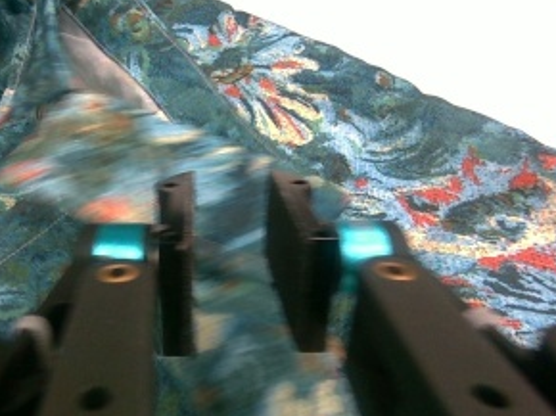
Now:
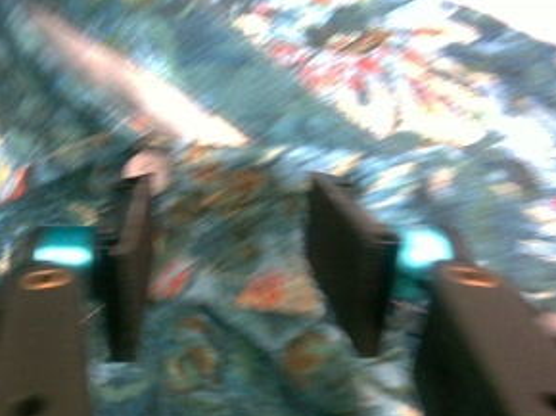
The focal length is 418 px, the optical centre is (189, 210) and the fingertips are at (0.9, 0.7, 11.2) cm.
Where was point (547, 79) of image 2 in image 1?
[364, 95]
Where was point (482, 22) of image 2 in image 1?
[324, 54]
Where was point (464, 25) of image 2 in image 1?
[310, 59]
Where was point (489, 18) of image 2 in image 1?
[329, 52]
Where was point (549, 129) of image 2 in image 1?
[361, 132]
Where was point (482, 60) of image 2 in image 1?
[319, 84]
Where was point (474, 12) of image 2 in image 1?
[321, 47]
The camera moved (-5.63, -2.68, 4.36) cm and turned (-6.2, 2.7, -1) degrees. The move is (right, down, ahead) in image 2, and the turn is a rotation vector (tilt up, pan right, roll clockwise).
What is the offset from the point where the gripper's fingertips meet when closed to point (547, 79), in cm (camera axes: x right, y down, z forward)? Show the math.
Same point in image 1: (364, 95)
Lens distortion: small
With the camera's turn undone = (364, 95) rotated by (6.2, -2.7, 1) degrees = (349, 50)
Shift in x = 349 - 547 = -198 px
Pixels from centre = 349 - 189 = 160 px
Depth = (focal length * move right - pixels from centre * move ahead) / shift = (418 * (-5.63) - 160 * 4.36) / (-198) = (-2353.34 - 697.6) / (-198) = -3050.94 / (-198) = 15.4 cm
Right of the camera = (x - centre x) * depth / focal length = (547 - 189) * 15.4 / 418 = 13.2 cm
Down from the camera = (y - centre y) * depth / focal length = (79 - 210) * 15.4 / 418 = -4.8 cm
From the fingertips = (right, down, depth) - fingertips = (13.2, -4.8, 15.4) - (0.9, 0.7, 11.2) = (12.3, -5.5, 4.2) cm
If I closed now, would that point be between the fingertips? no
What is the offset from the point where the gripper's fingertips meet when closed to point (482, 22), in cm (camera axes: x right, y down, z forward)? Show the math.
Same point in image 1: (324, 54)
Lens distortion: small
With the camera's turn undone = (324, 54) rotated by (6.2, -2.7, 1) degrees = (312, 5)
Shift in x = 312 - 482 = -170 px
Pixels from centre = 312 - 189 = 123 px
Depth = (focal length * move right - pixels from centre * move ahead) / shift = (418 * (-5.63) - 123 * 4.36) / (-170) = (-2353.34 - 536.28) / (-170) = -2889.62 / (-170) = 17.0 cm
Right of the camera = (x - centre x) * depth / focal length = (482 - 189) * 17.0 / 418 = 11.9 cm
Down from the camera = (y - centre y) * depth / focal length = (22 - 210) * 17.0 / 418 = -7.6 cm
From the fingertips = (right, down, depth) - fingertips = (11.9, -7.6, 17.0) - (0.9, 0.7, 11.2) = (11.0, -8.3, 5.8) cm
If I closed now, would that point be between the fingertips? no
